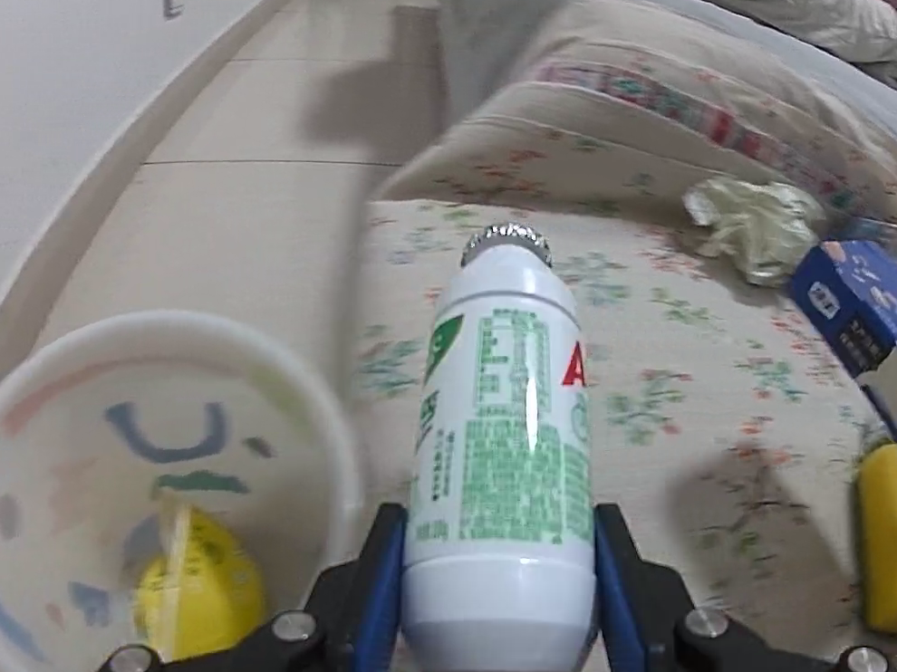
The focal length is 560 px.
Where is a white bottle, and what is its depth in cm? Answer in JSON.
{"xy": [497, 465], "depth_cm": 10.4}
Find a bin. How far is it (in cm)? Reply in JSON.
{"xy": [66, 375], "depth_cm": 21.0}
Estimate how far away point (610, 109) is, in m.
0.288
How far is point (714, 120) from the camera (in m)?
0.302
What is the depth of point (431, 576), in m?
0.095
